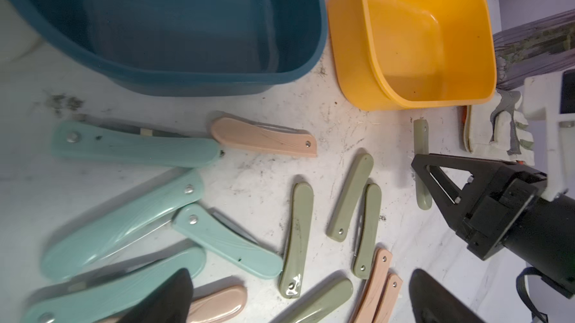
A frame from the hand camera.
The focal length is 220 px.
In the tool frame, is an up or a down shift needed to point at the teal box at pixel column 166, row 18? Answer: up
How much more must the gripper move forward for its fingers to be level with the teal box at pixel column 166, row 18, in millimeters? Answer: 132 millimeters
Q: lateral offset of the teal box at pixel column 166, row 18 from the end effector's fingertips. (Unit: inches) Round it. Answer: 4 inches left
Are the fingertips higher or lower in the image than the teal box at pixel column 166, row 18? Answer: lower
